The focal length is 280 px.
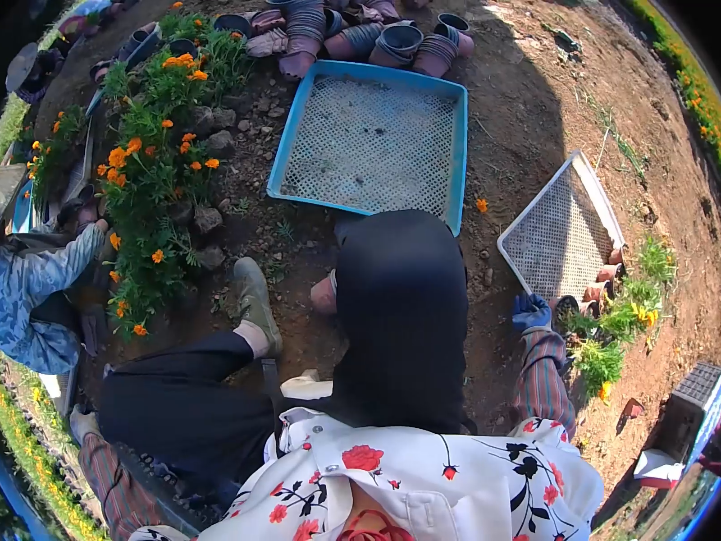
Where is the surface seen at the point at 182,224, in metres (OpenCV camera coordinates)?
(-0.416, -0.114, 0.547)

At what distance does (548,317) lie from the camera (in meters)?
0.48

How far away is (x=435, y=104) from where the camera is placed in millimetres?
607

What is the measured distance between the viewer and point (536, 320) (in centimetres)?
48.6

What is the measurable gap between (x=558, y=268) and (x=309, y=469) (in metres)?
0.72

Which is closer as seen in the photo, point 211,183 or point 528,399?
point 528,399

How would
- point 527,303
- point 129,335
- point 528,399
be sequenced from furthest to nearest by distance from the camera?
point 527,303 > point 129,335 > point 528,399

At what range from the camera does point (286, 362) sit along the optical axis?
2.126 feet

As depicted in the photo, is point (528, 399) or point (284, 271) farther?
point (284, 271)

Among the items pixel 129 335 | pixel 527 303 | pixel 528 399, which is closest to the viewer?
pixel 528 399

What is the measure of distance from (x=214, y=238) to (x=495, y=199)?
698 mm

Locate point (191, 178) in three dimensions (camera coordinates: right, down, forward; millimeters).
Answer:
(-365, -210, 501)

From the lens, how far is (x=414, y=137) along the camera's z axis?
0.61 metres

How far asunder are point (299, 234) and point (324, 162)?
0.575 feet

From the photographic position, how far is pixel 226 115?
0.50m

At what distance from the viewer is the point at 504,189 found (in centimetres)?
62.5

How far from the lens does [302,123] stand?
22.99 inches

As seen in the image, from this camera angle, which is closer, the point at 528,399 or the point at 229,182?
the point at 528,399

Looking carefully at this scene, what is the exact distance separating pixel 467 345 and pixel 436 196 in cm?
36.7

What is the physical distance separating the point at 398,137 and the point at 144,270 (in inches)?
25.91

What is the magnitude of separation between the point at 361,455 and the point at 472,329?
0.50 meters

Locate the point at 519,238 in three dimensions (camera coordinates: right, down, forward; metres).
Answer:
(0.383, -0.081, 0.582)

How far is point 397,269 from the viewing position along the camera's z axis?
0.21 m
